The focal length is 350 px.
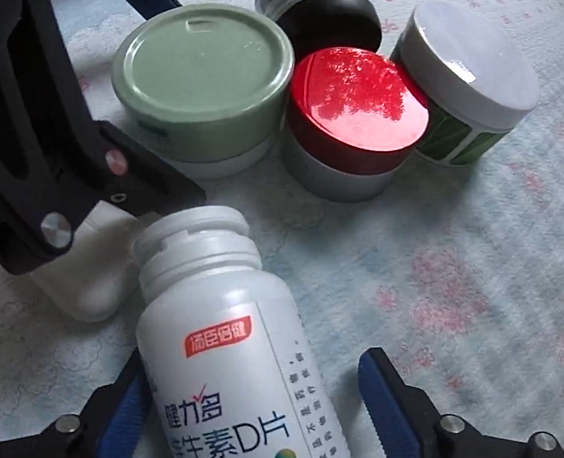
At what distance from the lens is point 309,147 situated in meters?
0.12

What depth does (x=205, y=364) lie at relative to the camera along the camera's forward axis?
0.248 ft

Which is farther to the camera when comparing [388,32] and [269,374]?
[388,32]

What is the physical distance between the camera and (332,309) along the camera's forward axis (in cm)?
12.5

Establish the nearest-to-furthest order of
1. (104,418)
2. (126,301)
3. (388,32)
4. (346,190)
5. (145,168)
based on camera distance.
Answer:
(104,418)
(145,168)
(126,301)
(346,190)
(388,32)

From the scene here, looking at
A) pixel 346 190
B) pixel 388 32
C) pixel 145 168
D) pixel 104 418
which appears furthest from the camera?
pixel 388 32

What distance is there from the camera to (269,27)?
0.12m

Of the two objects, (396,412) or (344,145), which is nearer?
(396,412)

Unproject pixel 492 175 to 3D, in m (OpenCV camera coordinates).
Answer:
(0.110, -0.030, 0.157)

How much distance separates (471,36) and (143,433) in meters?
0.21

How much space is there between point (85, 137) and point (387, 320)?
117 millimetres

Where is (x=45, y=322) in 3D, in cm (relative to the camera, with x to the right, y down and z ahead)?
(-8.9, 3.3, 10.5)

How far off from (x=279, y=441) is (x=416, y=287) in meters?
0.09

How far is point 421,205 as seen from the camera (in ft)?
0.48

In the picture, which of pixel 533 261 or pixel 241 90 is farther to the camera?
pixel 533 261

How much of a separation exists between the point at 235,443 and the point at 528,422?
0.465ft

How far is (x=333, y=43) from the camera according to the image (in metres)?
0.14

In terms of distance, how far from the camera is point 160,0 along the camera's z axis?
13.1 cm

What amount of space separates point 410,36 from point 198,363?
5.63 inches

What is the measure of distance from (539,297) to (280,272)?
0.13m

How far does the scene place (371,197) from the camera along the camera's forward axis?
0.14 meters

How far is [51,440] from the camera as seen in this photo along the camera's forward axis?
0.191 feet

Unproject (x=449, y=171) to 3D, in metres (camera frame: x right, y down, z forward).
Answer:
(0.081, -0.029, 0.154)
